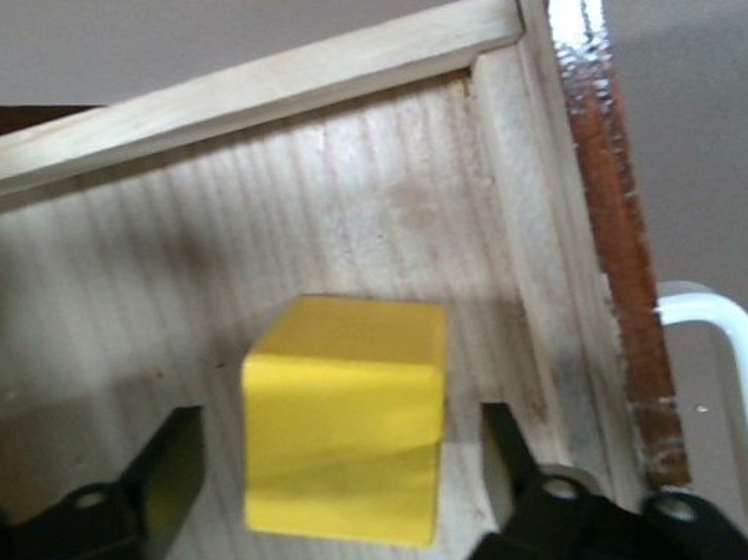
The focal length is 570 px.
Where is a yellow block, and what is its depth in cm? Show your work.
Position in the image: (341, 436)
Edge pixels: (333, 539), (349, 296)
Span in pixels = √((349 - 333)² + (539 - 296)²) = 244 px
Real span ≈ 6.3 cm
Distance = focal length · real span / span in pixels = 570 · 6.3 / 244 = 14.7 cm
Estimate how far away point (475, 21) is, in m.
0.11
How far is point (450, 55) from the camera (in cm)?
12.2
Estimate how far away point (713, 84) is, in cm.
25.8
